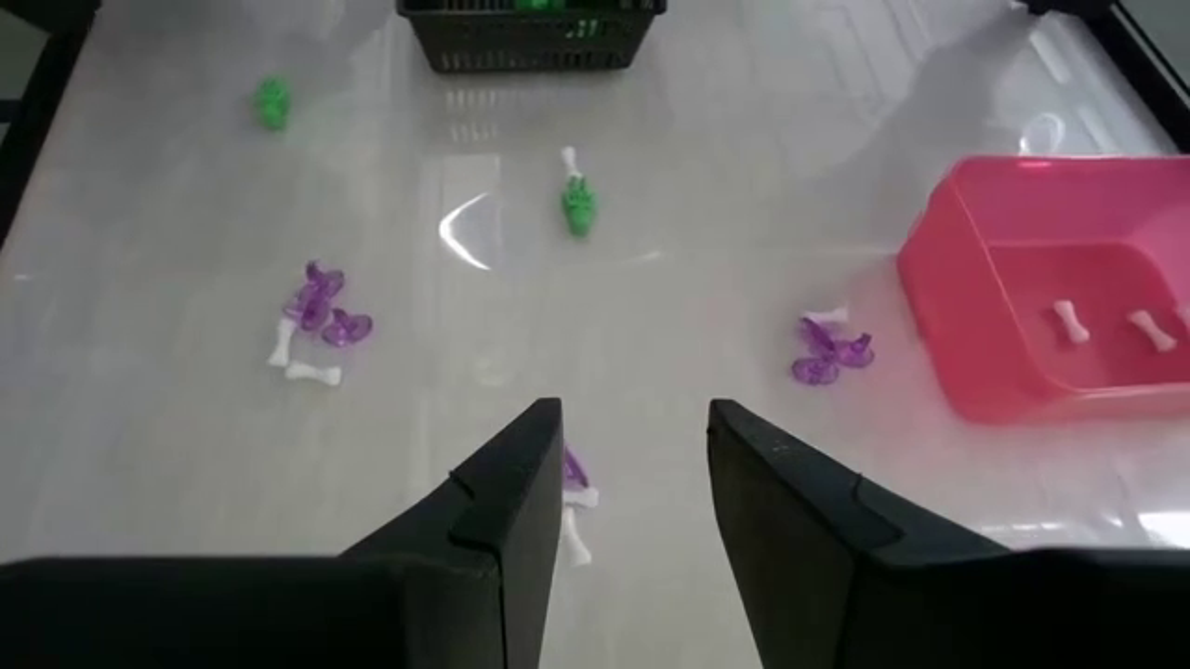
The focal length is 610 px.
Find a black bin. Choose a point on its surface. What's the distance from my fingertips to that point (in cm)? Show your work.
Where the fingertips would meet: pixel (651, 433), depth ≈ 10.9 cm
Black bin: pixel (530, 28), depth ≈ 35.7 cm
Forward = object depth − fingertip depth = 35.7 − 10.9 = 24.8 cm
Right of the fingertips ≈ -4.7 cm
Down from the fingertips ≈ -19.7 cm
Total distance = √(forward² + right² + down²) = √(24.8² + (-4.7)² + (-19.7)²) = 32.0 cm
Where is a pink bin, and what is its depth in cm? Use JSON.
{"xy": [1051, 305], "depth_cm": 34.2}
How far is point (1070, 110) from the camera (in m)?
0.425
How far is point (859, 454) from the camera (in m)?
0.292
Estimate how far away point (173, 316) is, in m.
0.295
